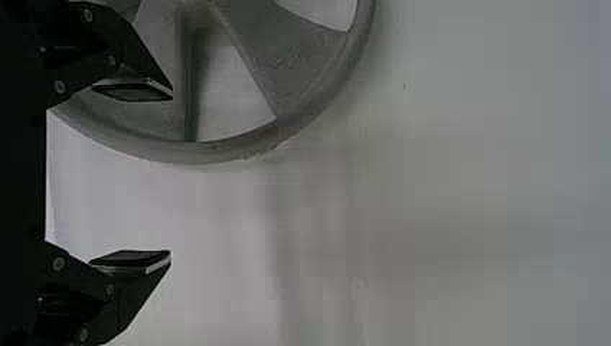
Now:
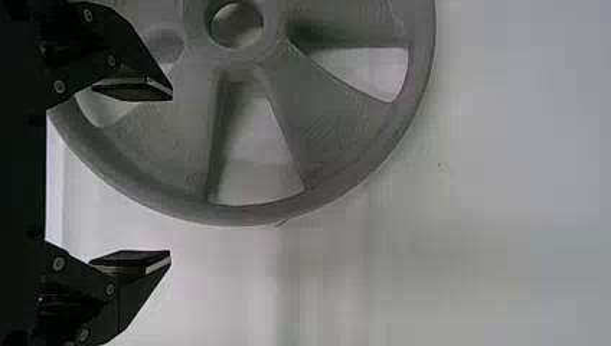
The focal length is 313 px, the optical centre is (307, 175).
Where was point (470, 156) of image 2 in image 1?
[429, 76]
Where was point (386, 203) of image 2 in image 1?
[357, 130]
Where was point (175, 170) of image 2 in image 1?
[151, 117]
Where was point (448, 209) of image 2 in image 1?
[416, 128]
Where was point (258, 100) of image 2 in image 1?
[225, 48]
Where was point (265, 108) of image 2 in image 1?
[232, 55]
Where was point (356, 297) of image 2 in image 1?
[341, 221]
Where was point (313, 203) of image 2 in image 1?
[285, 127]
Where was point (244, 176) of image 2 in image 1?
[219, 120]
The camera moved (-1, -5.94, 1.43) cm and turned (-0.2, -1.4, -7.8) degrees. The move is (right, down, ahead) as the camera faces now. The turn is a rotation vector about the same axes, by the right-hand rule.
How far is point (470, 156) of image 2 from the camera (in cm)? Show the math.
In image 1: (429, 76)
Lens distortion: small
Without the rotation = (429, 76) rotated by (0.2, 1.4, 7.8) degrees = (451, 92)
Parallax in y = 92 - 156 = -64 px
Pixels from centre = 92 - 175 = -83 px
Depth = (focal length × move down - pixels from centre × move ahead) / parallax = (313 × (-5.94) - (-83) × 1.43) / (-64) = (-1859.22 - (-118.69)) / (-64) = -1740.53 / (-64) = 27.2 cm
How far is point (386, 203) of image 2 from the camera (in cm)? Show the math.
In image 1: (357, 130)
Lens distortion: small
Without the rotation = (357, 130) rotated by (0.2, 1.4, 7.8) degrees = (371, 136)
Parallax in y = 136 - 203 = -67 px
Pixels from centre = 136 - 175 = -39 px
Depth = (focal length × move down - pixels from centre × move ahead) / parallax = (313 × (-5.94) - (-39) × 1.43) / (-67) = (-1859.22 - (-55.77)) / (-67) = -1803.45 / (-67) = 26.9 cm
